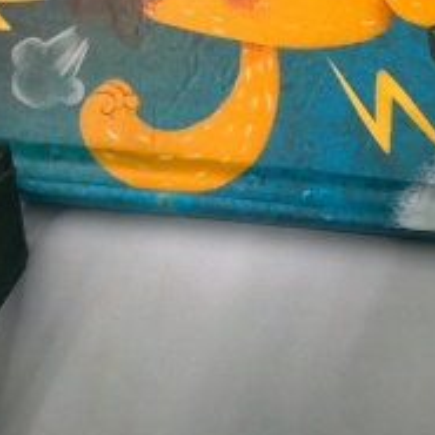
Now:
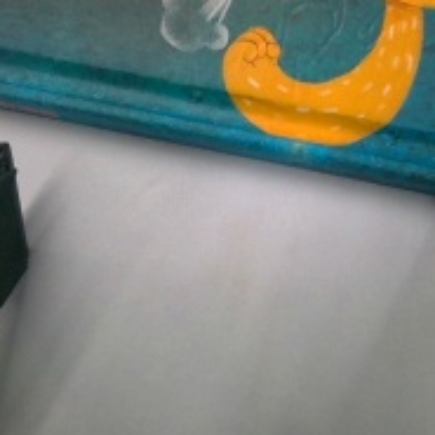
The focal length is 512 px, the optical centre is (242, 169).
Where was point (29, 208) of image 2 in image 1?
out of view
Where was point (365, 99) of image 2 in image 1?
[228, 142]
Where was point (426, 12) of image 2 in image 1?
[281, 52]
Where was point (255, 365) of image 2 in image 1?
[133, 412]
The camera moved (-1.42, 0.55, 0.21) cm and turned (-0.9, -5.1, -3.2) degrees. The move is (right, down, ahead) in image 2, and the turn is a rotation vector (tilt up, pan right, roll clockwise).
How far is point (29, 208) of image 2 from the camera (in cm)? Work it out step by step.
Match in image 1: out of view, so can't triangulate
Estimated depth ≈ 9.8 cm
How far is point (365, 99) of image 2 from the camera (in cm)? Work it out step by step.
Match in image 1: (228, 142)
Lens distortion: small
Corrected for the turn = (228, 142) rotated by (0.9, 5.1, 3.2) degrees = (275, 134)
Shift in x = 275 - 365 = -90 px
Pixels from centre = 275 - 242 = 33 px
Depth = (focal length · move right - pixels from centre · move ahead) / shift = (512 · (-1.42) - 33 · 0.21) / (-90) = (-727.04 - 6.93) / (-90) = -733.97 / (-90) = 8.2 cm
